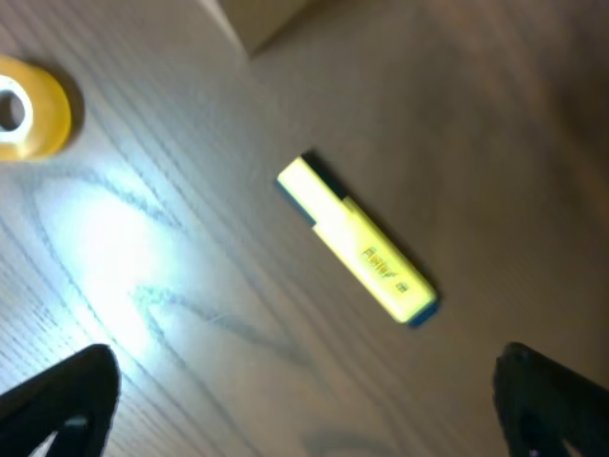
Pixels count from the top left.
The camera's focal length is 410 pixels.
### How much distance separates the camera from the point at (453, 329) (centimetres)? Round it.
Around 24 centimetres

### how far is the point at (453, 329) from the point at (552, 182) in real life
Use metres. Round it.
Around 0.10 metres

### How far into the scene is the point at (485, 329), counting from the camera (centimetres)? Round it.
Around 24 centimetres

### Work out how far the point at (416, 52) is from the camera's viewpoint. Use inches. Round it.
Around 9 inches

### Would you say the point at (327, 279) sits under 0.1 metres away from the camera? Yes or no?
No

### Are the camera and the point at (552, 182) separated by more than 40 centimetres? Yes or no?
No

